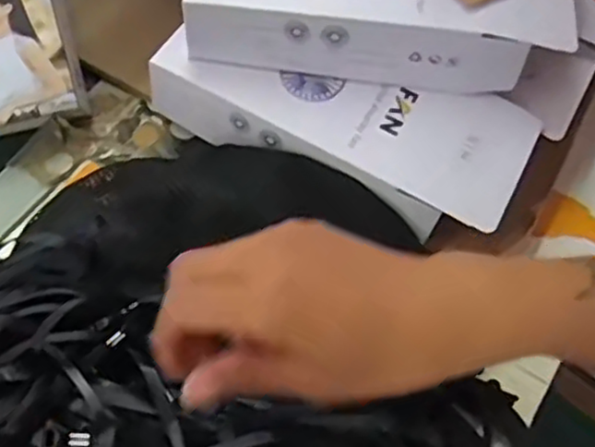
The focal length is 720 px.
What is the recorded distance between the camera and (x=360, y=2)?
17.65 inches

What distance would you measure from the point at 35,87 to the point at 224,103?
133mm

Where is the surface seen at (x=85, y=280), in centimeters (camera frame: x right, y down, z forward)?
(-11.8, 3.1, 39.6)

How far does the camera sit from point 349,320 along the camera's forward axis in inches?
10.76

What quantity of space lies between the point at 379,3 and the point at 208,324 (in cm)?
26.1

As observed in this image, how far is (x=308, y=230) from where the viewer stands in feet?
0.959

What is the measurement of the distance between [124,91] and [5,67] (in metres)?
0.099

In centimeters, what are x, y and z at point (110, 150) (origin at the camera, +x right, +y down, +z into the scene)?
(-14.0, -5.5, 52.8)

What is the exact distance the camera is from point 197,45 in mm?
467

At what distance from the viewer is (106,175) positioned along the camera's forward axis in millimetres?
470

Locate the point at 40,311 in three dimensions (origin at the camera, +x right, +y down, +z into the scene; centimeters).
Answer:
(-13.4, 4.5, 37.2)

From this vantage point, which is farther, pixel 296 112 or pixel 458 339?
pixel 296 112

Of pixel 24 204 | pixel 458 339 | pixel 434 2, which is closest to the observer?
pixel 458 339

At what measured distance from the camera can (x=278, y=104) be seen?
473mm

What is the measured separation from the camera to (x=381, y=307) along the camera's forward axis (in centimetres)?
28.1

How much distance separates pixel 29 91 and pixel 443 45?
281 millimetres

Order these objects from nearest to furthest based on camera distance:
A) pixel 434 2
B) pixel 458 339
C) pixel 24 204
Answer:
pixel 458 339 → pixel 434 2 → pixel 24 204

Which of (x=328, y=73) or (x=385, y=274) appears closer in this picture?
(x=385, y=274)

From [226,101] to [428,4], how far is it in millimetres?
146

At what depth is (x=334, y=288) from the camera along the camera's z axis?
10.89 inches

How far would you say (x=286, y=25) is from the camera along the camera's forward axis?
449 millimetres

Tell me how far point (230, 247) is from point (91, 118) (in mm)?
294
